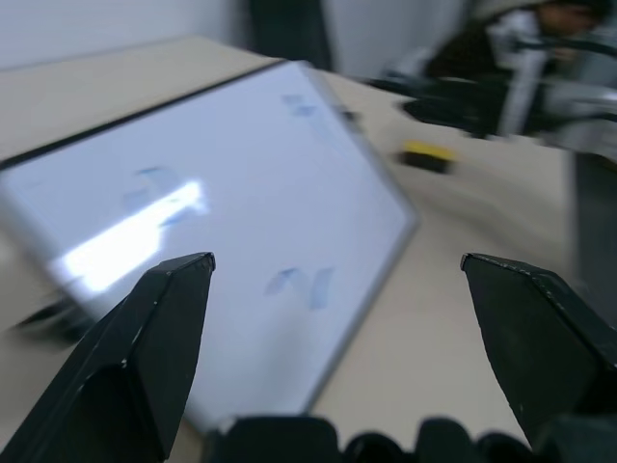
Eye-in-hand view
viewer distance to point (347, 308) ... 0.273 meters
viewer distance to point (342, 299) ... 0.273 meters
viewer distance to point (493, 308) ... 0.090 meters
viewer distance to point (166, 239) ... 0.198 meters
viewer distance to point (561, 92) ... 0.295 meters
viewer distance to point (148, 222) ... 0.195 meters
